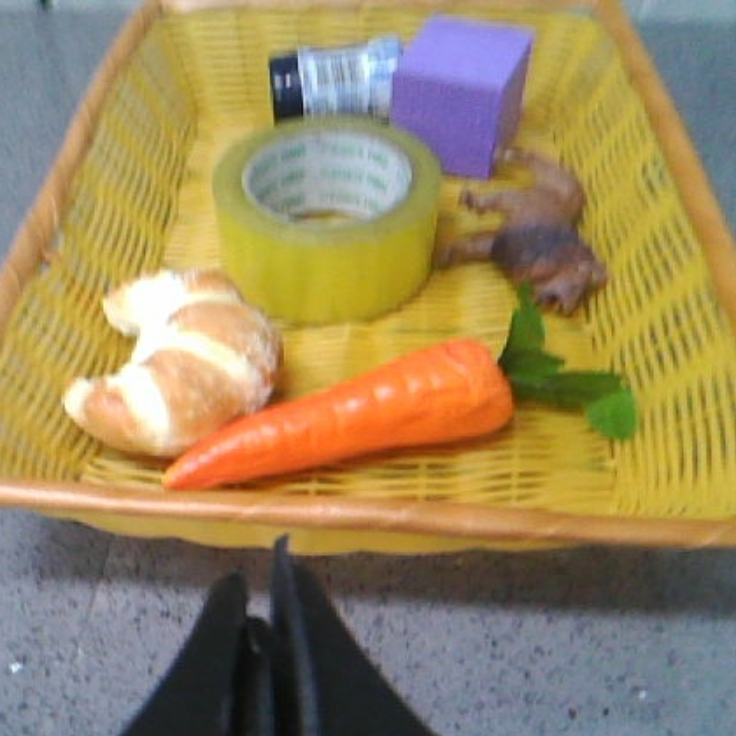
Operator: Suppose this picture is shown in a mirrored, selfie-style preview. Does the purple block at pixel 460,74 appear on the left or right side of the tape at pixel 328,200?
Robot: left
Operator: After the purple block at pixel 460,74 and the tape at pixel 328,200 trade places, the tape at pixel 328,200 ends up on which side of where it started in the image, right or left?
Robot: right
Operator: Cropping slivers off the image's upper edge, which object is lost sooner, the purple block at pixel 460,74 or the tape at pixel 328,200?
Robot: the purple block
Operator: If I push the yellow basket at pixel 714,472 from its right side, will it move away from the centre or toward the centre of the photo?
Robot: toward the centre
